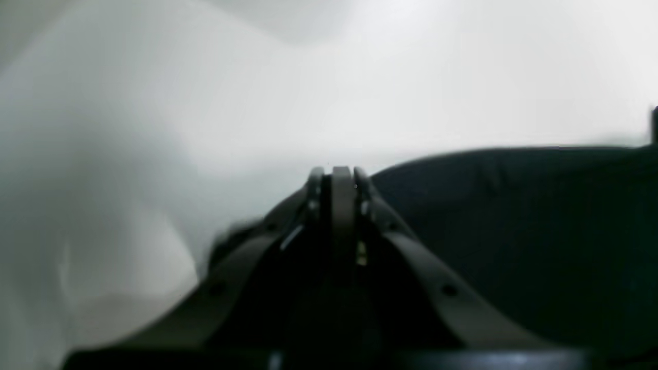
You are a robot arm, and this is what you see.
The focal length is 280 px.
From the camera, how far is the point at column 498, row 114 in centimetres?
25.5 centimeters
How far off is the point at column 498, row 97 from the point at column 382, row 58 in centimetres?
11.6 centimeters
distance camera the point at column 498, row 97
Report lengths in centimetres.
25.9 centimeters
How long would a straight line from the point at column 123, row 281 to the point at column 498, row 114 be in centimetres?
32.2 centimeters
